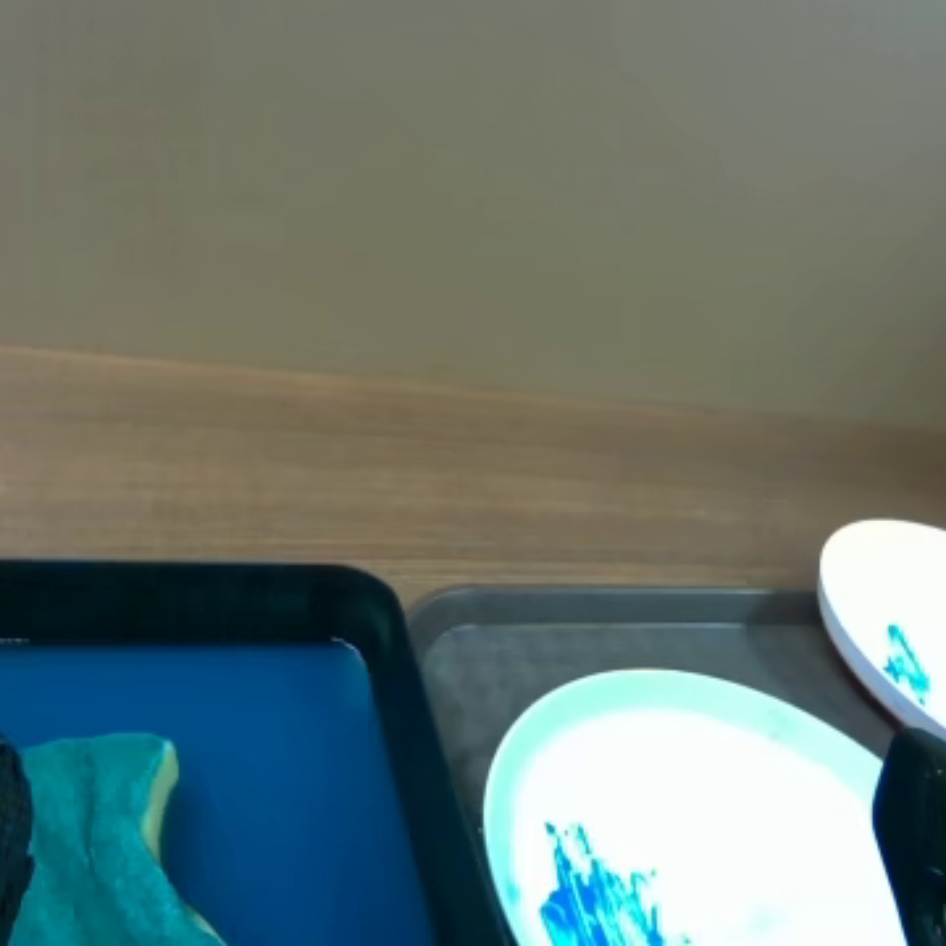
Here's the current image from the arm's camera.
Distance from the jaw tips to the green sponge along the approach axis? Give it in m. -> 0.082
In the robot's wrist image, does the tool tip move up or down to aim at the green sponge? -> down
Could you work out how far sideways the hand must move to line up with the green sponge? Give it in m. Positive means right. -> -0.094
